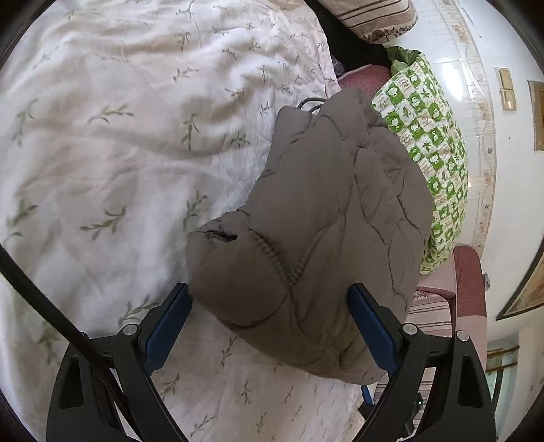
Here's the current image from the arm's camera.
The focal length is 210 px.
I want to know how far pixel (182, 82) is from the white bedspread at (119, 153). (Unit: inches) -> 2.8
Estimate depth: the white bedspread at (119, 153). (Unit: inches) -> 3.2
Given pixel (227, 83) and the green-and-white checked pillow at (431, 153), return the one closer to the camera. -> pixel (227, 83)
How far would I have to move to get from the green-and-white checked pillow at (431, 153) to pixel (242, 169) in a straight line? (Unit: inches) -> 18.0
